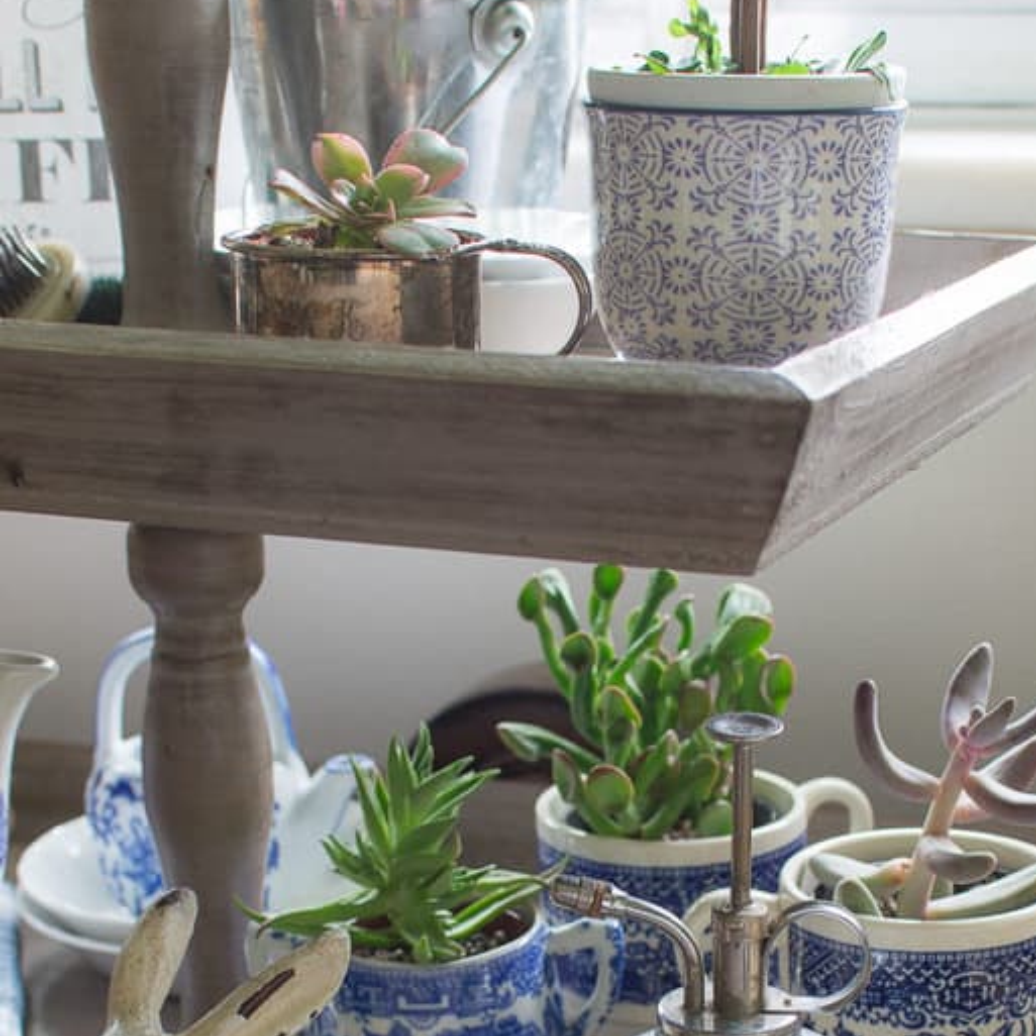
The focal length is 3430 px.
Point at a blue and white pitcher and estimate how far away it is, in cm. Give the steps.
Location: (128, 774)
Endpoints: (97, 865), (265, 653)
Span in the image = √((265 − 97)² + (865 − 653)²) = 270 px
True span ≈ 9.5 cm
Depth = focal length × true span ÷ span in the image = 3430 × 9.5 ÷ 270 = 120.7 cm
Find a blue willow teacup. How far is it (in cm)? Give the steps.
Location: (485, 1012)
Endpoints: (312, 1020), (610, 1004)
Span in the image = √((610 − 312)² + (1020 − 1004)²) = 298 px
True span ≈ 9.0 cm
Depth = focal length × true span ÷ span in the image = 3430 × 9.0 ÷ 298 = 103.6 cm
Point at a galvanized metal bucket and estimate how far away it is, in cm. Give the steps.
Location: (410, 61)
Endpoints: (233, 41), (576, 77)
Span in the image = √((576 − 233)² + (77 − 41)²) = 345 px
True span ≈ 10.4 cm
Depth = focal length × true span ÷ span in the image = 3430 × 10.4 ÷ 345 = 103.4 cm
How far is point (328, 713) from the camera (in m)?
1.446
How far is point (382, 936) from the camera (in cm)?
103.3
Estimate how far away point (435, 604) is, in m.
1.409
